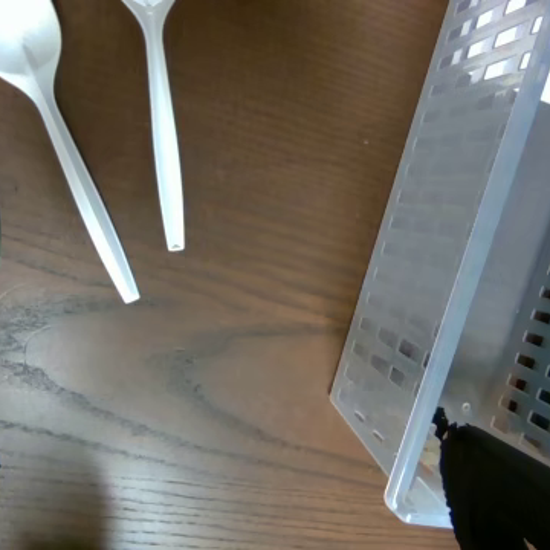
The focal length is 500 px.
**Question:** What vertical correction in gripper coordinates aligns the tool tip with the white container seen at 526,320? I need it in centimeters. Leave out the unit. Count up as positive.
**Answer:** -7.8

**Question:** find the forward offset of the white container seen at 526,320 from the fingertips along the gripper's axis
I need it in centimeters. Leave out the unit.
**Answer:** 17.7

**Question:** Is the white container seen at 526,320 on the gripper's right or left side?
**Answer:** right

